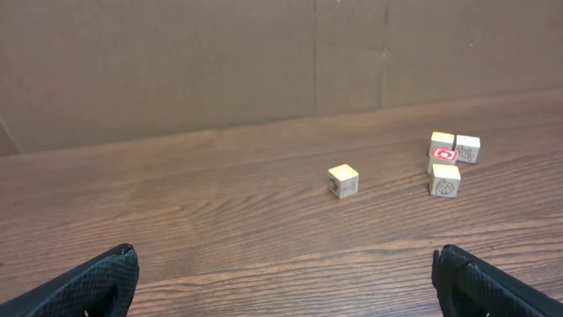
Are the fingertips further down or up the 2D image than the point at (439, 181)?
down

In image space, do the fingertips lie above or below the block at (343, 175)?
below

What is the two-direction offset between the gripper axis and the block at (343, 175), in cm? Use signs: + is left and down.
(-8.0, 11.2)

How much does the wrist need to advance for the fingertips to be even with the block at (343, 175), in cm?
25.6

